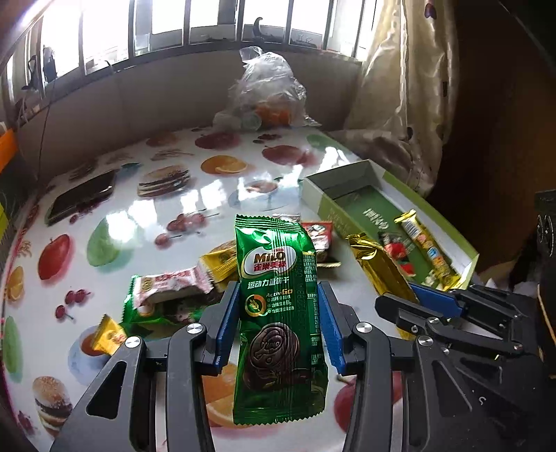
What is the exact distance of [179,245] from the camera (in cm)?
22.7

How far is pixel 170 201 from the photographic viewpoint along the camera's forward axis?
0.274 m

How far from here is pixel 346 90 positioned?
601 mm

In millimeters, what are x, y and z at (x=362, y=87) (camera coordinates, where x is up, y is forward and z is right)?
(500, 563, 297)

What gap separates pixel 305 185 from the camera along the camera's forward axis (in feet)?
0.904

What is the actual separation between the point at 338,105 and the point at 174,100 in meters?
0.532

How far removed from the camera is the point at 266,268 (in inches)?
4.68

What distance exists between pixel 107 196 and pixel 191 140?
215mm

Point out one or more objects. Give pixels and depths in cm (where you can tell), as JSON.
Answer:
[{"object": "dark phone", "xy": [82, 196]}, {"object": "clear plastic bag", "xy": [268, 94]}, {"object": "fruit-printed tabletop", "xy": [156, 215], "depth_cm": 25.4}, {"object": "green Milo biscuit packet", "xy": [278, 313], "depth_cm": 10.6}]

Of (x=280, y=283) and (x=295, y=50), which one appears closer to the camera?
(x=280, y=283)

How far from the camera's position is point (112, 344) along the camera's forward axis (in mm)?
126

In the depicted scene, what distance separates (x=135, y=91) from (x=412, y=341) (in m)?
0.621

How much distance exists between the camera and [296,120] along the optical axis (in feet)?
1.426

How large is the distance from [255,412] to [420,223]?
0.287 metres

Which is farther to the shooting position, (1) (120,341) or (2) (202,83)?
(2) (202,83)

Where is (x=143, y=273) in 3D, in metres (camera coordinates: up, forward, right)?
(-0.043, 0.197, -0.144)

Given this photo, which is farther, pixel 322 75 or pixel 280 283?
pixel 322 75

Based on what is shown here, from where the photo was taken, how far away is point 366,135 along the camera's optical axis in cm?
58.2
